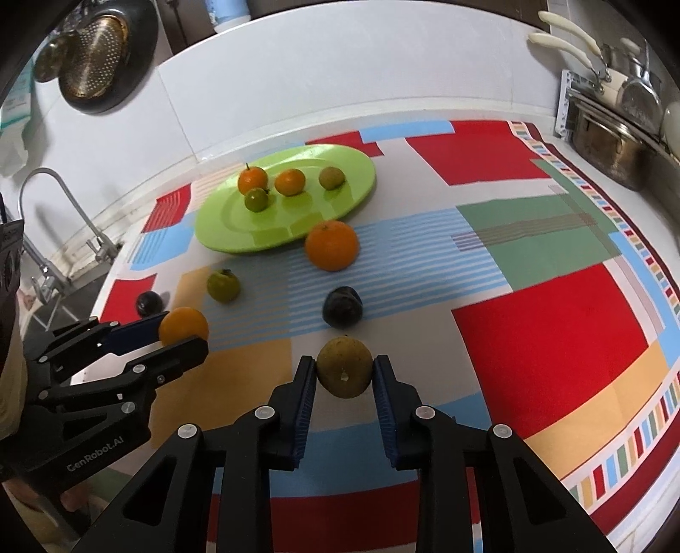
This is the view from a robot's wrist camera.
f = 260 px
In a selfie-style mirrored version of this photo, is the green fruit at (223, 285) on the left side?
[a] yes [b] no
b
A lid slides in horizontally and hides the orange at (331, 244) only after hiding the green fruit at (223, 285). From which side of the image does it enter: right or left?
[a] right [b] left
b
